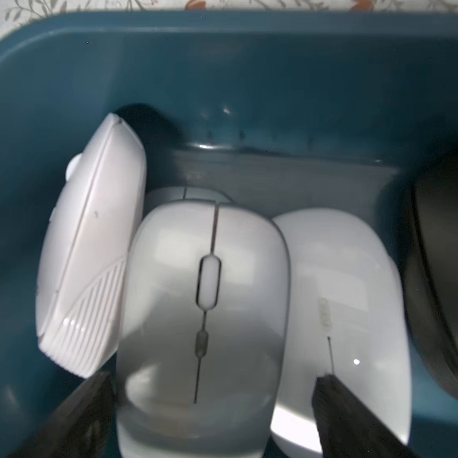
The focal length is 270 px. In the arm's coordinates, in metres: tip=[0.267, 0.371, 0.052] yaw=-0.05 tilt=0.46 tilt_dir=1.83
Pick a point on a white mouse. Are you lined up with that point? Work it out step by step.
White mouse: pixel (207, 277)
Going straight down, the gripper lands at: (217, 389)
Error right in the picture ≈ -0.002 m
Error up in the picture ≈ 0.039 m
Picture right, in the arm's axes = (cos(yaw), sin(yaw)) = (cos(-0.05), sin(-0.05)) = (0.999, -0.050)
Picture up, in the arm's axes = (-sin(yaw), cos(yaw)) = (0.050, 0.999)
Move = error right × picture right + error up × picture up = -0.002 × (0.999, -0.050) + 0.039 × (0.050, 0.999) = (0.000, 0.039) m
Target = tip + move = (0.267, 0.371) + (0.000, 0.039) = (0.267, 0.410) m
Distance to move = √(0.000² + 0.039²) = 0.039 m
Lined up (within 0.02 m)? 0.039 ≥ 0.02, so no
